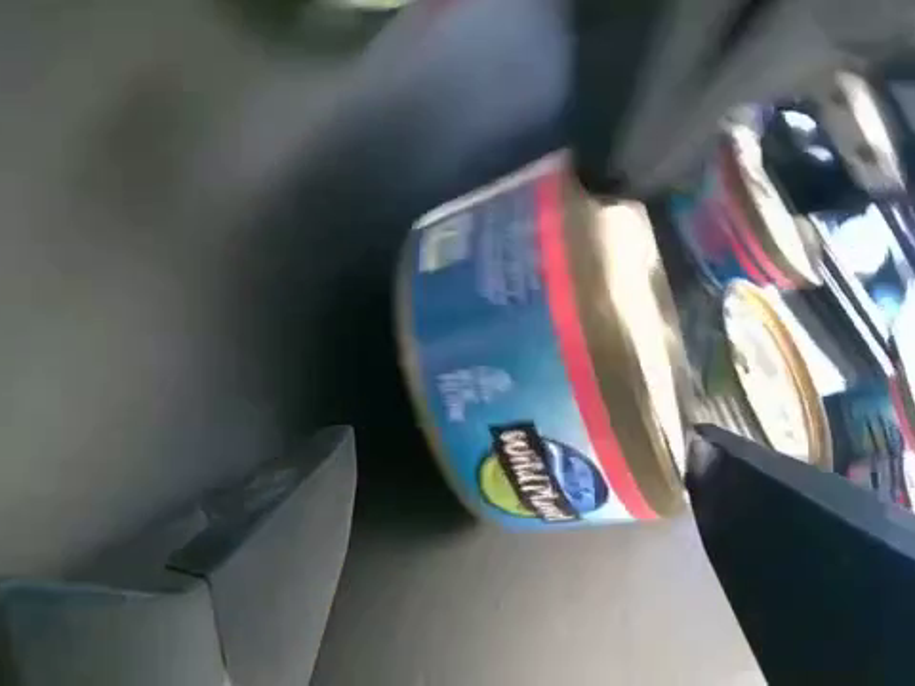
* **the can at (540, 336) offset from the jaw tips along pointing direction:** 0.6 centimetres
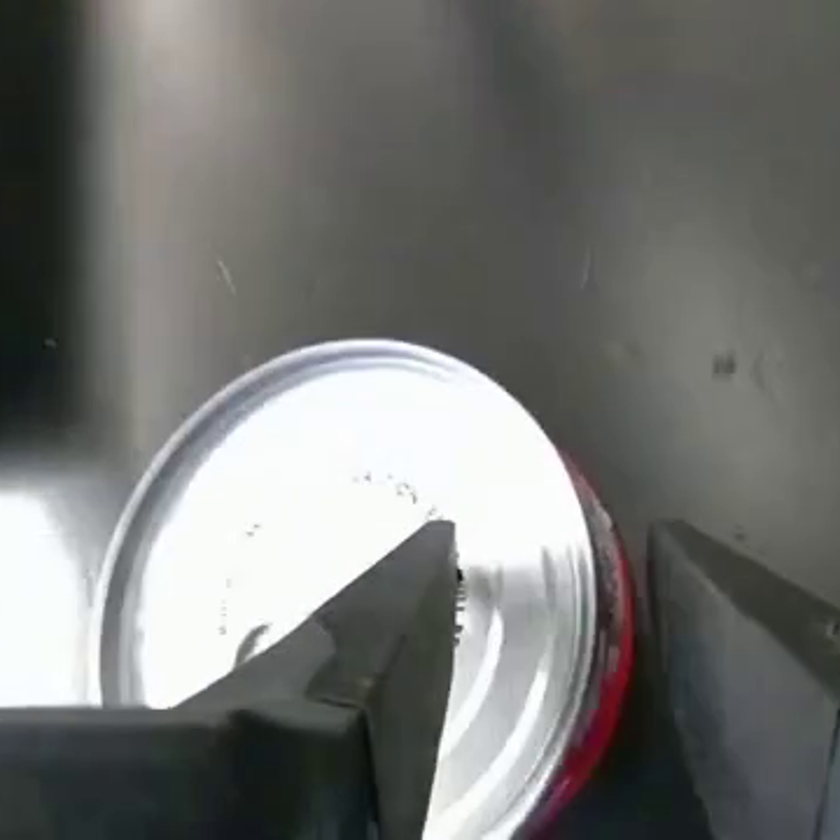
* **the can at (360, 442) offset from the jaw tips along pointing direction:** 2.2 centimetres
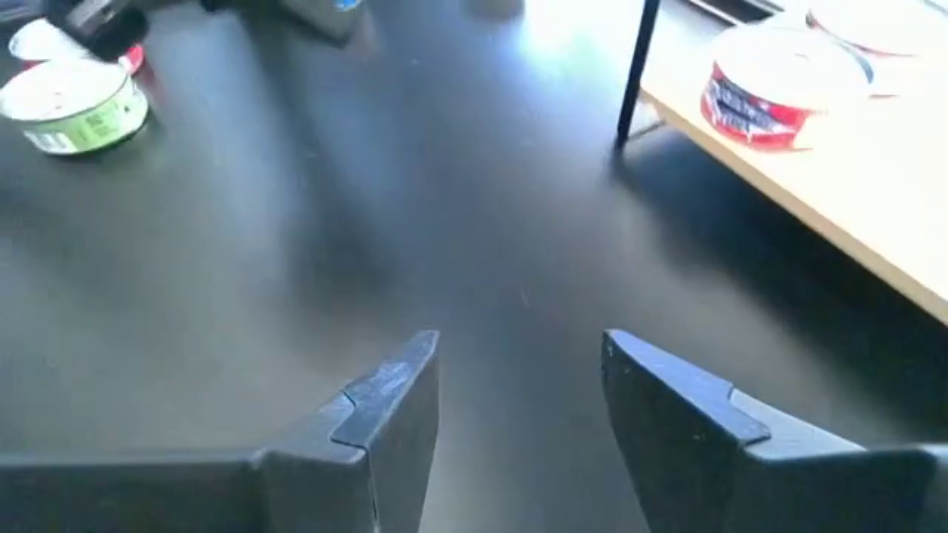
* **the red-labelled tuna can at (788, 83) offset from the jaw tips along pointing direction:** 19.2 centimetres
